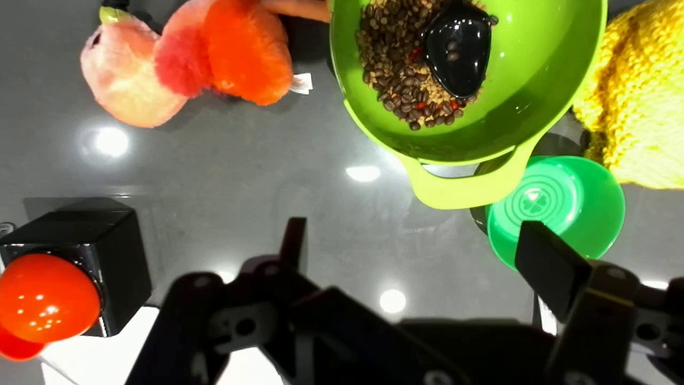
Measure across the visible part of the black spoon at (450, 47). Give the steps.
Physical span ≈ 5.4 cm
Edge pixels: (424, 47), (490, 49)
Span in pixels = √((490 − 424)² + (49 − 47)²) = 66 px
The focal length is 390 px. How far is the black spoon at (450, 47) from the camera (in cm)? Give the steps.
Distance from the camera = focal length × physical span / span in pixels = 390 × 5.4 / 66 = 31.9 cm
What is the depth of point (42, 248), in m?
0.353
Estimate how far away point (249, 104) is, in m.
0.376
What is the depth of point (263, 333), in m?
0.115
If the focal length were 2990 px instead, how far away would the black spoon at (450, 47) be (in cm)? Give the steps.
Distance from the camera = focal length × physical span / span in pixels = 2990 × 5.4 / 66 = 244.6 cm
